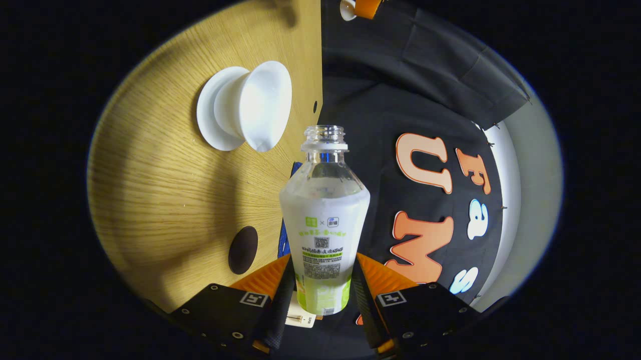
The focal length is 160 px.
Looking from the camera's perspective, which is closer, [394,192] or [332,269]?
[332,269]

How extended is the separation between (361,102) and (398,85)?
1.001 ft

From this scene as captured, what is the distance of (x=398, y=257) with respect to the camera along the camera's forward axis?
1.664 ft

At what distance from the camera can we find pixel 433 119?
2.258 ft

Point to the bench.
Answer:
[165,200]

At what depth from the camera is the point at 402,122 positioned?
676 millimetres

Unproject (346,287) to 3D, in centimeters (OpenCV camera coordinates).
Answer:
(2.2, 10.3, 11.2)

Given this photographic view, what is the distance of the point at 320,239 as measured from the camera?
90 millimetres

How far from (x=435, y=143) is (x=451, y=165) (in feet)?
0.50

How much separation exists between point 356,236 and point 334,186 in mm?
42

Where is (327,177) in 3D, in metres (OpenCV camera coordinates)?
(0.004, -0.005, 0.093)

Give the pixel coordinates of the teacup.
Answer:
(255,112)

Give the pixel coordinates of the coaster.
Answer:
(244, 249)

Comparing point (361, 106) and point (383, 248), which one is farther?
point (361, 106)

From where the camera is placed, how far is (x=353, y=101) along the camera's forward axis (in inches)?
27.92

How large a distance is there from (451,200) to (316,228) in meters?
0.78

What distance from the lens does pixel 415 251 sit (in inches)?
19.98

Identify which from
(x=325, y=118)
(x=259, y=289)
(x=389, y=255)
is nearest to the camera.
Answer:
(x=259, y=289)

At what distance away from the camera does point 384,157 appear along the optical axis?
0.63m

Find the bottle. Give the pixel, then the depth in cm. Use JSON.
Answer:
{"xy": [325, 219], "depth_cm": 8.5}

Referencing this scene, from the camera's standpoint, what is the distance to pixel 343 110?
27.34 inches
